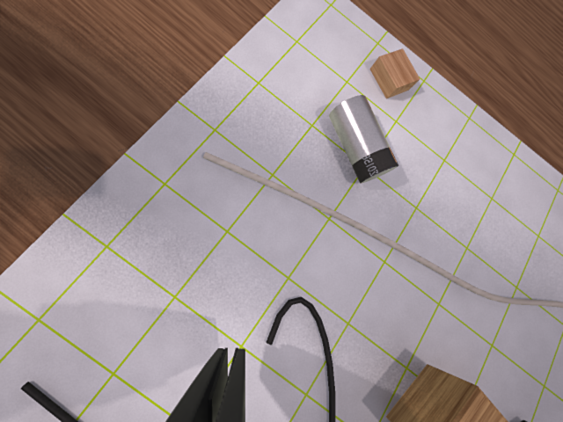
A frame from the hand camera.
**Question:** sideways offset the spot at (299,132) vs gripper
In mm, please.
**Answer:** Right: 36 mm.

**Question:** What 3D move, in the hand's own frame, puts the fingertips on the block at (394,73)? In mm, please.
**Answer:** Right: 103 mm, up: 161 mm, forward: 85 mm.

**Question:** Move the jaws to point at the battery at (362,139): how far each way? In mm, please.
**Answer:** Right: 73 mm, up: 111 mm.

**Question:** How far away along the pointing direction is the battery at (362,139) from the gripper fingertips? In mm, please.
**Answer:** 53 mm.

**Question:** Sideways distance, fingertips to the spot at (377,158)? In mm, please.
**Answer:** Right: 81 mm.

